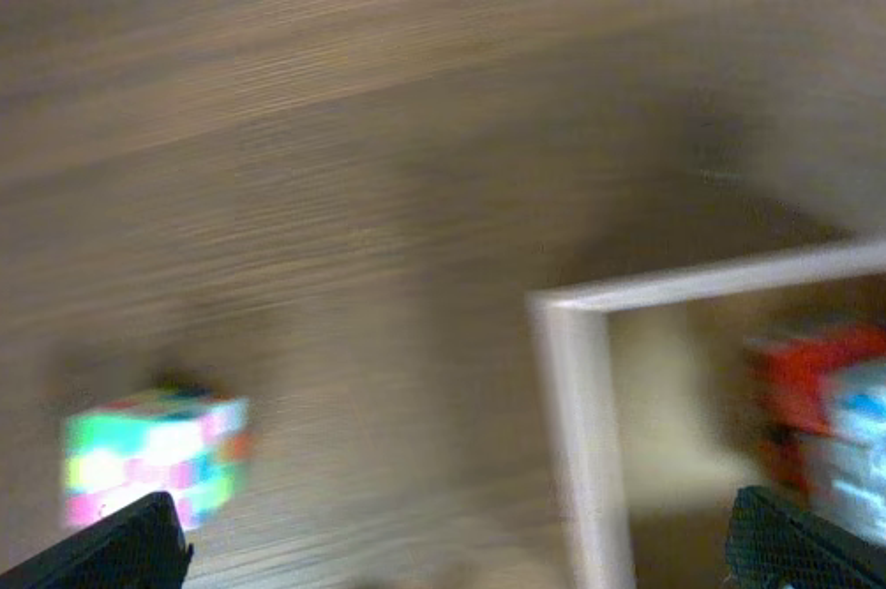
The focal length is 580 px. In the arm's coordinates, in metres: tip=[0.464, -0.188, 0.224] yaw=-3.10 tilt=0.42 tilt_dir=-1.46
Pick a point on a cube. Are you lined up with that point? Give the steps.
Cube: pixel (161, 439)
Where the gripper would land: (471, 362)
Error right in the image ≈ -0.150 m
Error up in the image ≈ -0.034 m
Image right, in the arm's axes = (cos(yaw), sin(yaw)) = (cos(-3.10), sin(-3.10)) = (-0.999, -0.042)
Image up, in the arm's axes = (-sin(yaw), cos(yaw)) = (0.042, -0.999)
Move = error right · image right + error up · image up = -0.150 · (-0.999, -0.042) + (-0.034) · (0.042, -0.999) = (0.148, 0.040) m
Target = tip + move = (0.464, -0.188) + (0.148, 0.040) = (0.612, -0.148) m
Distance to move = √(0.148² + 0.040²) = 0.153 m
Lined up (within 0.02 m)? 0.153 ≥ 0.02, so no
